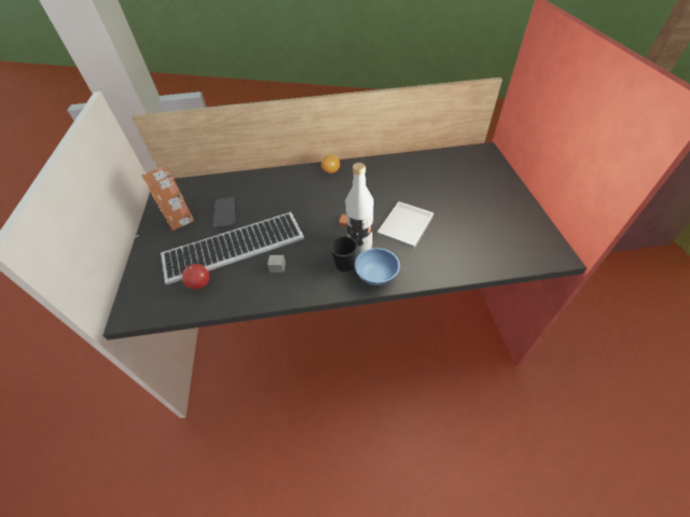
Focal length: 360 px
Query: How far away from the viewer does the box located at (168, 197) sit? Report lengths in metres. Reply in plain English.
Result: Somewhere near 1.15 metres.
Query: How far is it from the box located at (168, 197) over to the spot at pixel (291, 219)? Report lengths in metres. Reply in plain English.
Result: It comes to 0.39 metres.
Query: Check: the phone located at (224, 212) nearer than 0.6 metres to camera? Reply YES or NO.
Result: NO.
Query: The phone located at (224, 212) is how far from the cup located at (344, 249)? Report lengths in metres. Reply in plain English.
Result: 0.47 metres
